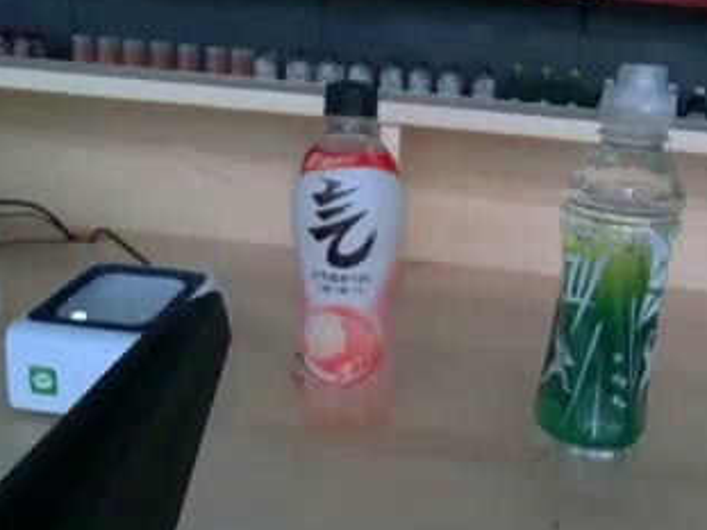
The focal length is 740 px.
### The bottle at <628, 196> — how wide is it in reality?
5.9 centimeters

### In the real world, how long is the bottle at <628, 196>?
23.8 centimeters

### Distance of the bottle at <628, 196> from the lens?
39.9 centimeters

